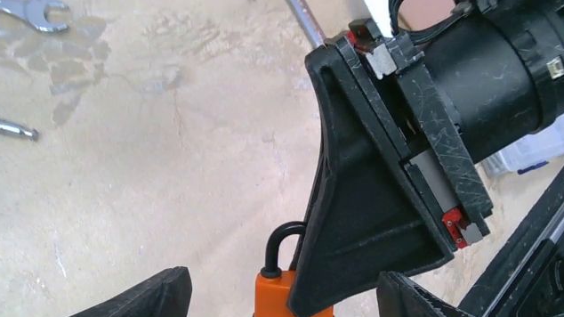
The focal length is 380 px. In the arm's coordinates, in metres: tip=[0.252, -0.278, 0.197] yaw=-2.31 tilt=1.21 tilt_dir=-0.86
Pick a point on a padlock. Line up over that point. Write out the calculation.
Padlock: at (272, 296)
Where the gripper would land: (253, 297)
Offset right in the image ≈ 0.009 m
Offset up in the image ≈ 0.000 m
Image right, in the arm's axes = (cos(yaw), sin(yaw)) = (cos(-2.31), sin(-2.31)) = (-0.674, -0.739)
Image up, in the arm's axes = (-sin(yaw), cos(yaw)) = (0.739, -0.674)
Move = offset right × image right + offset up × image up = 0.009 × (-0.674, -0.739) + 0.000 × (0.739, -0.674) = (-0.006, -0.007) m
Target = tip + move = (0.252, -0.278) + (-0.006, -0.007) = (0.246, -0.285) m
Distance to move = √((-0.006)² + (-0.007)²) = 0.009 m
Lined up before moving (within 0.02 m)? 0.009 < 0.02, so yes
